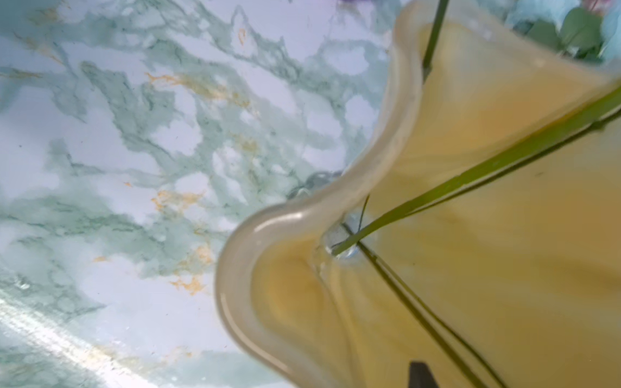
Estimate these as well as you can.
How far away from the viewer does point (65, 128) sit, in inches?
Roughly 10.7 inches.
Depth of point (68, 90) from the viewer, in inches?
Point (68, 90) sits about 10.7 inches away.
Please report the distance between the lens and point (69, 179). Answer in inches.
10.7 inches from the camera.
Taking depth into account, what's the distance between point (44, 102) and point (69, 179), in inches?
Best guess: 2.0 inches.
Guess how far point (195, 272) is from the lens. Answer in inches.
Around 11.3 inches.
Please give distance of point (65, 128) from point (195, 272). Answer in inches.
Straight line: 5.0 inches.
